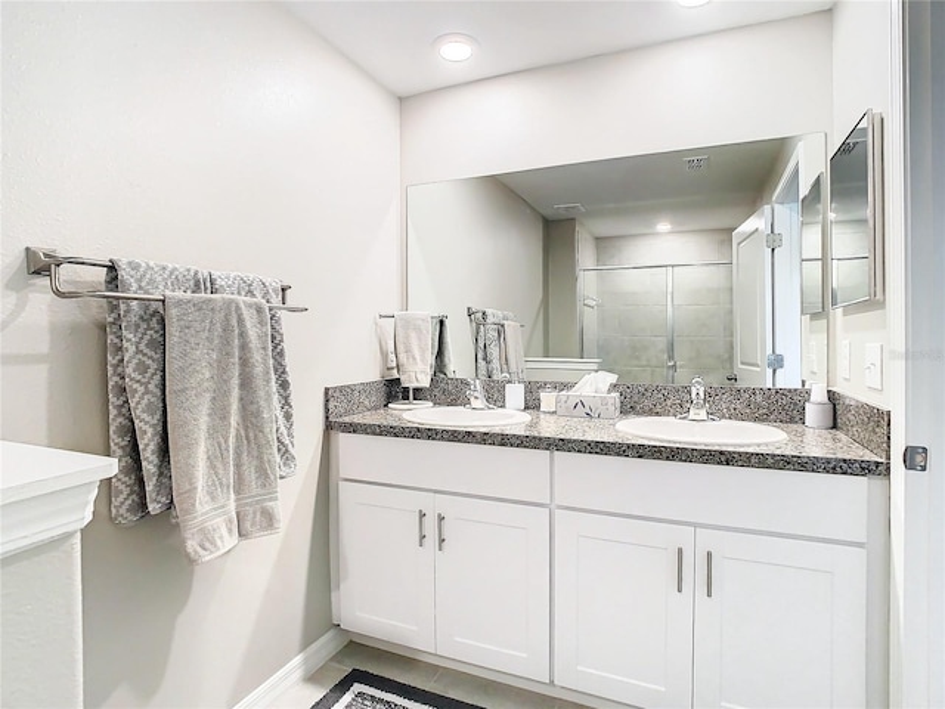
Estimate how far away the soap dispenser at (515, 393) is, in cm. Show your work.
Opposite edges: (515, 376), (515, 410)
Real size ≈ 14.3 cm
Size in pixels = 410 − 376 = 34 px
Focal length ≈ 530 px
Depth = focal length × real size ÷ size in pixels = 530 × 14.3 ÷ 34 = 222.9 cm
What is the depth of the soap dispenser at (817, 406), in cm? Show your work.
Opposite edges: (820, 382), (818, 429)
Real size ≈ 15.2 cm
Size in pixels = √((820 − 818)² + (429 − 382)²) = 47 px
Depth = focal length × real size ÷ size in pixels = 530 × 15.2 ÷ 47 = 171.4 cm
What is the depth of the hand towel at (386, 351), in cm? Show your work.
Opposite edges: (383, 316), (388, 379)
Real size ≈ 26.9 cm
Size in pixels = √((388 − 383)² + (379 − 316)²) = 63 px
Depth = focal length × real size ÷ size in pixels = 530 × 26.9 ÷ 63 = 226.3 cm
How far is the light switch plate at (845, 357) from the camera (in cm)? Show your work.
Opposite edges: (845, 339), (845, 380)
Real size ≈ 12.5 cm
Size in pixels = 380 − 339 = 41 px
Depth = focal length × real size ÷ size in pixels = 530 × 12.5 ÷ 41 = 161.6 cm
